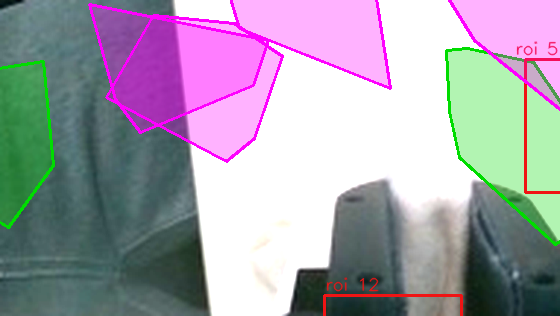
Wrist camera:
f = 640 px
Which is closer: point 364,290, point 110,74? point 364,290
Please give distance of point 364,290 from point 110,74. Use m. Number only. 0.346
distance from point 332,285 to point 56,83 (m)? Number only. 0.357
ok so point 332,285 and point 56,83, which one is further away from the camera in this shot point 56,83
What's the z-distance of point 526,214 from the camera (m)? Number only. 0.088
